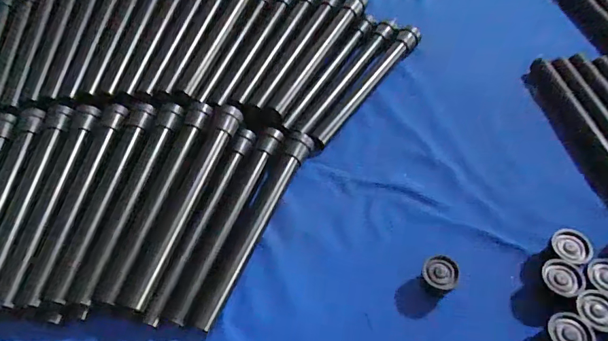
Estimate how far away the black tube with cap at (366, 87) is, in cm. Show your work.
Edges: (415, 27), (318, 143)
True span ≈ 20.9 cm
Span in the image = √((415 - 318)² + (143 - 27)²) = 151 px
Focal length ≈ 410 px
Depth = focal length · true span / span in the image = 410 · 20.9 / 151 = 56.7 cm
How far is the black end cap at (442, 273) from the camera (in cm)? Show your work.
Edges: (439, 254), (439, 297)
True span ≈ 4.2 cm
Span in the image = 297 - 254 = 43 px
Depth = focal length · true span / span in the image = 410 · 4.2 / 43 = 40.0 cm
